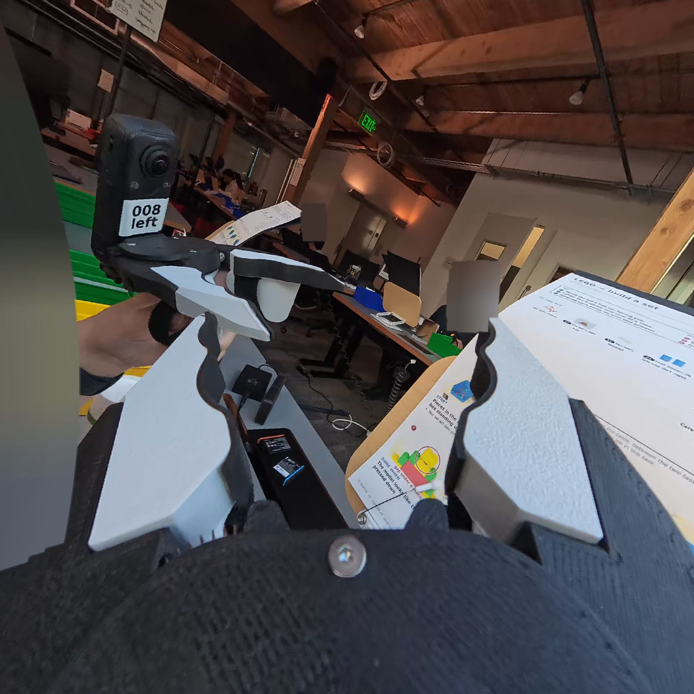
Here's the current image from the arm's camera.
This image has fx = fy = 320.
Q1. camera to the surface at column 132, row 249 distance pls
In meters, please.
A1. 0.23

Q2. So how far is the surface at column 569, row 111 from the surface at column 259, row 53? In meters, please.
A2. 3.96

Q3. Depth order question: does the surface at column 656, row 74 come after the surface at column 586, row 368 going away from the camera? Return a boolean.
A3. True

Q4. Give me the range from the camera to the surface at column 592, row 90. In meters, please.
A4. 3.10

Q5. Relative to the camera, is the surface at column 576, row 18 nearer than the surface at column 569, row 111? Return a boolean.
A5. True

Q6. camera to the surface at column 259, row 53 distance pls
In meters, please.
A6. 4.10

